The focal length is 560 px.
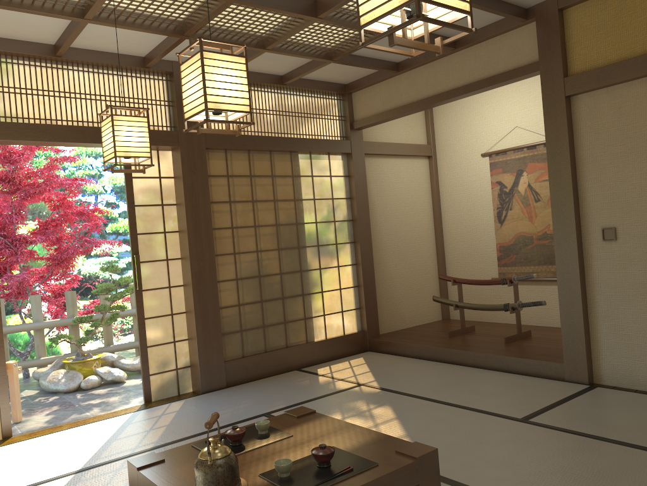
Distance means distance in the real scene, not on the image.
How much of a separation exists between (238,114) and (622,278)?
317 centimetres

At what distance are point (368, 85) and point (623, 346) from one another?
3.55 m

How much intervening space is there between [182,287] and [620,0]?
4.21 metres

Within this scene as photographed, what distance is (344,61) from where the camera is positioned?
17.1 feet

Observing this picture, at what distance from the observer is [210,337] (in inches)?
201

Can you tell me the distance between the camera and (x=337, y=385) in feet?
16.1

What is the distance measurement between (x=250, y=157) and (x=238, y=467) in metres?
3.81

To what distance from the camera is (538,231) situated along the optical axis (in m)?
6.10

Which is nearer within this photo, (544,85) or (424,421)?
(424,421)

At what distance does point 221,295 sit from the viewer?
17.4ft

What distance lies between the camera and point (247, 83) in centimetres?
243

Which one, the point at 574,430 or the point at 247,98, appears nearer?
the point at 247,98

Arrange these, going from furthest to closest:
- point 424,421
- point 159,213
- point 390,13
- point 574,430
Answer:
point 159,213, point 424,421, point 574,430, point 390,13

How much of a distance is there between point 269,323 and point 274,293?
30 cm

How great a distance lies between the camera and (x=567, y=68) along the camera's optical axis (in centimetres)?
434

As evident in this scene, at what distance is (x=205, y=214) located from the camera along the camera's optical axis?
202 inches

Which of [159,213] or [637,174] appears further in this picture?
[159,213]

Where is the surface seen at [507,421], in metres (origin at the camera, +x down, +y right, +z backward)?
(1.16, 1.20, -3.66)

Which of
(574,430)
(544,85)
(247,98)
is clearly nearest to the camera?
(247,98)

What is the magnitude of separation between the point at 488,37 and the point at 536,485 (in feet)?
11.9

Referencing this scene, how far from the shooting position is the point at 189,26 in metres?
4.13

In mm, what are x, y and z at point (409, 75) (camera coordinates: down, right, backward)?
(-1678, 860, -5626)

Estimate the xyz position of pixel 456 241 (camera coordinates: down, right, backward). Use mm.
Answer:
(-20, 1663, -7004)
